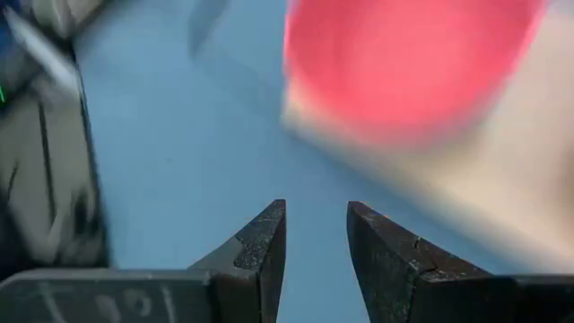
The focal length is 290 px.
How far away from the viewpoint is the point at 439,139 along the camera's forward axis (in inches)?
10.57

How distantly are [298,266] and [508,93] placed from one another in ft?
0.876

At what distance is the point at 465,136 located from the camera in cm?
26.0

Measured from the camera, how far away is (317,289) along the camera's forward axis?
1.011ft

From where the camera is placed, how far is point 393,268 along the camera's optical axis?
69 millimetres

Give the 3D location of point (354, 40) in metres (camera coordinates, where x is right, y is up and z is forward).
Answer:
(0.060, 0.110, 0.259)

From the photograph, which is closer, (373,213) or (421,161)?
(373,213)

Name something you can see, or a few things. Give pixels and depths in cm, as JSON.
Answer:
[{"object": "shelf", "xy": [502, 194], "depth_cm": 23.3}]

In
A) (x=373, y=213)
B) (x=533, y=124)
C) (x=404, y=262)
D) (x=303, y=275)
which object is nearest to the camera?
(x=404, y=262)

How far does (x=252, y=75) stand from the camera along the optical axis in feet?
1.457

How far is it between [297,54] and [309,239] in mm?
197

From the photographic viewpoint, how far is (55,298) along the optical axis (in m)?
0.034

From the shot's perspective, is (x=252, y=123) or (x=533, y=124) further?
(x=252, y=123)

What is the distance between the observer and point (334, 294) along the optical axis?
0.298 m

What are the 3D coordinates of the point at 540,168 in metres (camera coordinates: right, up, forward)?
(0.201, -0.004, 0.228)

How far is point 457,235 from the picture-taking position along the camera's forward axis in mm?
241

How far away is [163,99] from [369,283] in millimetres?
476

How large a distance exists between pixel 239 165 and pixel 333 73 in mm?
201
